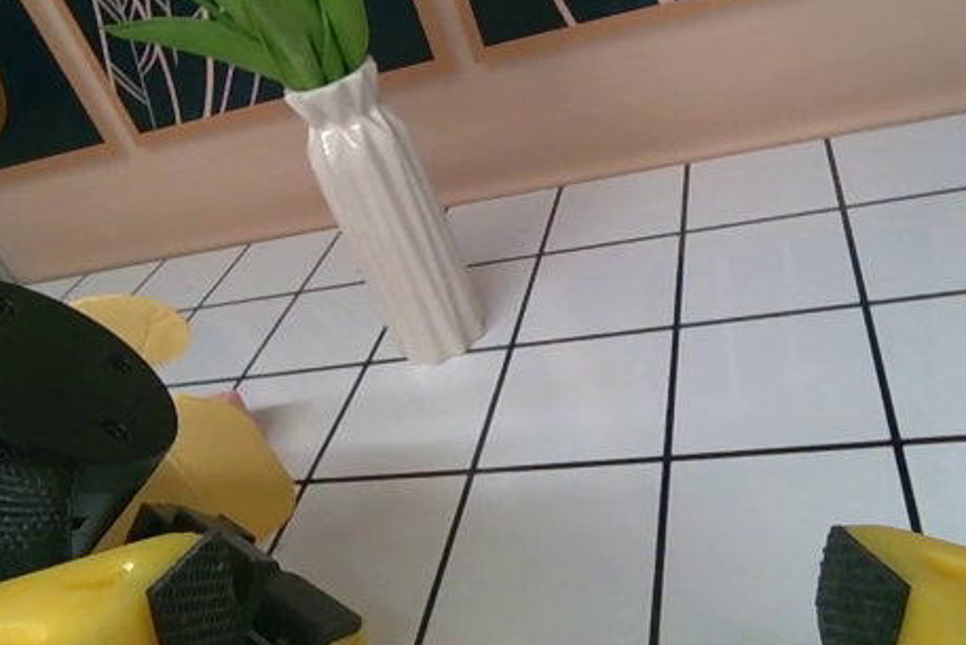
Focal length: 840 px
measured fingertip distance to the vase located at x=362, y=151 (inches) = 14.6
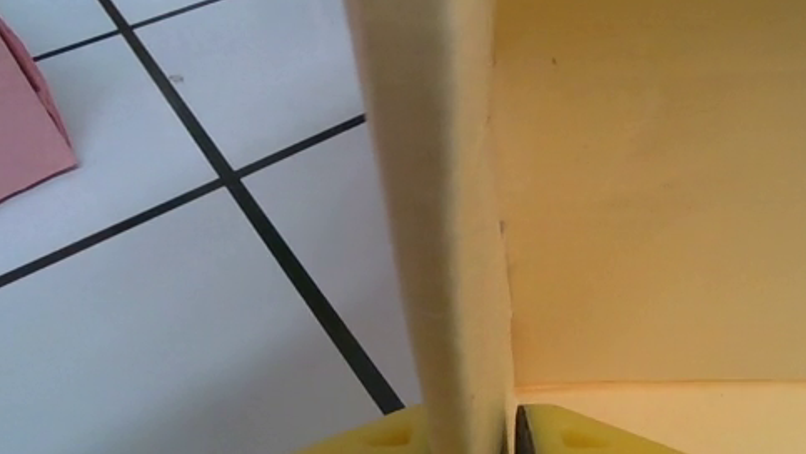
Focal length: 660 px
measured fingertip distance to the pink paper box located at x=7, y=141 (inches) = 5.5
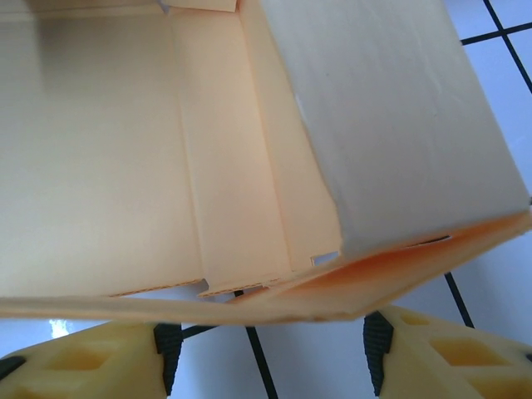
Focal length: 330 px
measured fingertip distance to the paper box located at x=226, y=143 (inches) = 3.7
